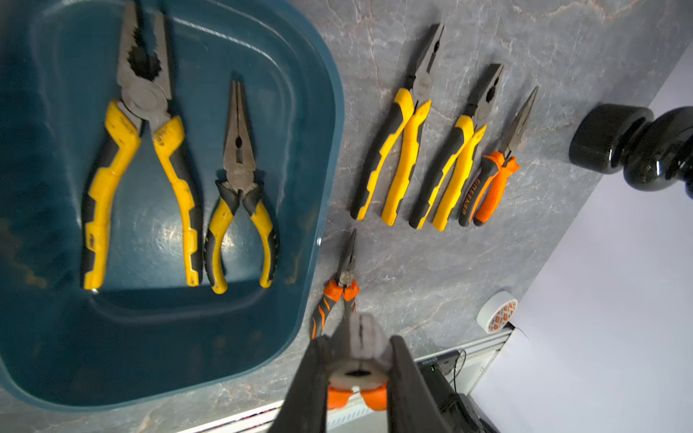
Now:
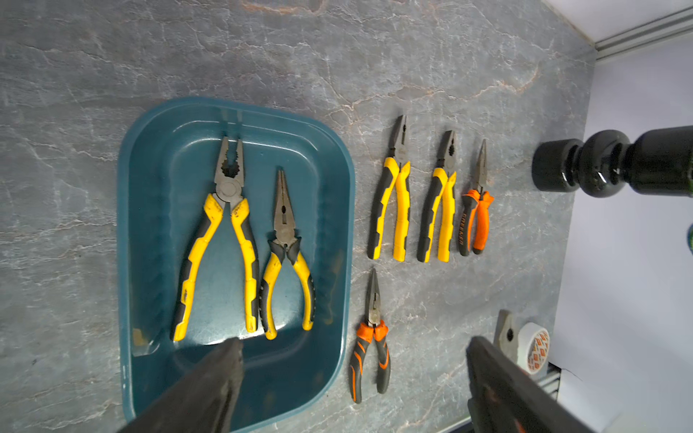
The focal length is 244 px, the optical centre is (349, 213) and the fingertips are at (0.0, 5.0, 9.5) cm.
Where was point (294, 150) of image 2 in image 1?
[260, 50]
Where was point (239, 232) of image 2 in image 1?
[168, 167]
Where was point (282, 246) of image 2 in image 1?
[234, 193]
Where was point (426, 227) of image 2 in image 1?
[429, 190]
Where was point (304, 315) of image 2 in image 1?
[262, 271]
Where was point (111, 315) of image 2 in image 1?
out of view
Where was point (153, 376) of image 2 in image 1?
[62, 322]
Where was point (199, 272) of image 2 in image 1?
[113, 211]
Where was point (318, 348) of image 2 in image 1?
[276, 305]
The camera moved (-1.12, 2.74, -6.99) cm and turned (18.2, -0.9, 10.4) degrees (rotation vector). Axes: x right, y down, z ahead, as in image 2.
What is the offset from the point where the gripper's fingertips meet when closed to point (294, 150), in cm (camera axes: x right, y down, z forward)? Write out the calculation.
Match in image 1: (260, 50)
Lens distortion: small
Without the rotation = (260, 50) rotated by (-18.2, 0.9, -10.4) degrees = (258, 160)
Disparity in x = 258 - 294 = -36 px
Pixels from centre = 258 - 349 = -91 px
Depth = (focal length * move right - pixels from centre * move ahead) / disparity = (244 * (-1.12) - (-91) * (-6.99)) / (-36) = (-273.28 - 636.09) / (-36) = -909.37 / (-36) = 25.3 cm
Right of the camera ≈ -5.7 cm
Down from the camera ≈ -6.1 cm
From the fingertips = (right, down, depth) - fingertips = (-5.7, -6.1, 25.3) - (0.0, 5.0, 9.5) = (-5.7, -11.1, 15.8) cm
Between the fingers? no
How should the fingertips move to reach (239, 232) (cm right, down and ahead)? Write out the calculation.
Match in image 1: (168, 167)
Lens distortion: small
Without the rotation = (168, 167) rotated by (-18.2, 0.9, -10.4) degrees = (173, 278)
Disparity in x = 173 - 239 = -66 px
Pixels from centre = 173 - 349 = -176 px
Depth = (focal length * move right - pixels from centre * move ahead) / disparity = (244 * (-1.12) - (-176) * (-6.99)) / (-66) = (-273.28 - 1230.24) / (-66) = -1503.52 / (-66) = 22.8 cm
Right of the camera = (x - centre x) * depth / focal length = (239 - 349) * 22.8 / 244 = -10.3 cm
Down from the camera = (y - centre y) * depth / focal length = (232 - 213) * 22.8 / 244 = 1.8 cm
From the fingertips = (right, down, depth) - fingertips = (-10.3, 1.8, 22.8) - (0.0, 5.0, 9.5) = (-10.3, -3.2, 13.3) cm
Between the fingers? no
